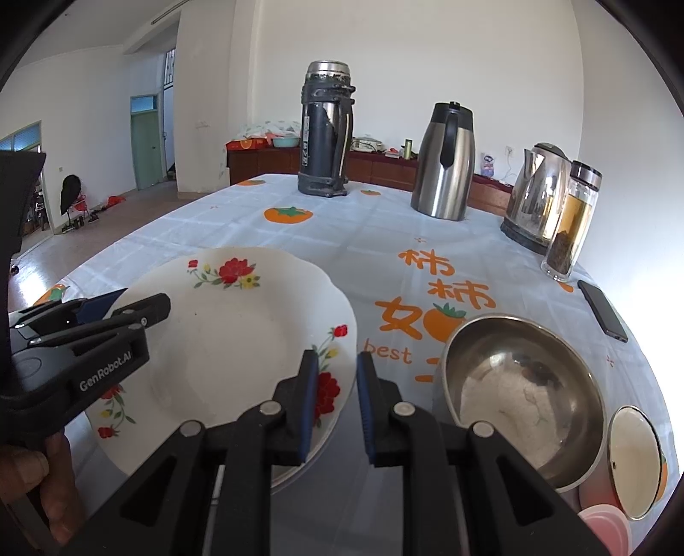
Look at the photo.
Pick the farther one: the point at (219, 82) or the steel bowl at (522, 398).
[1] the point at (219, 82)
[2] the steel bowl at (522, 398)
[1] the point at (219, 82)

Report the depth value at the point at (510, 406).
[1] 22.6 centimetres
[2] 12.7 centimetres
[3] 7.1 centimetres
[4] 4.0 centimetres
[2] 12.7 centimetres

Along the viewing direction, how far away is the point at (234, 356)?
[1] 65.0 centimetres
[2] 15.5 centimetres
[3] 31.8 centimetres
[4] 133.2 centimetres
[2] 15.5 centimetres

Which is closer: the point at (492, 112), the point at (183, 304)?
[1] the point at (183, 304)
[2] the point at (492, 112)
[1] the point at (183, 304)

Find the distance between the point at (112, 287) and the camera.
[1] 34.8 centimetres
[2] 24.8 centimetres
[2] 24.8 centimetres

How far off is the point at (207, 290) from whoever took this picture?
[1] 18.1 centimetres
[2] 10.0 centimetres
[1] 18.1 centimetres

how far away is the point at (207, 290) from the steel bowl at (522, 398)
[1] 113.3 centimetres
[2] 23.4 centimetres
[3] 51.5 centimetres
[2] 23.4 centimetres

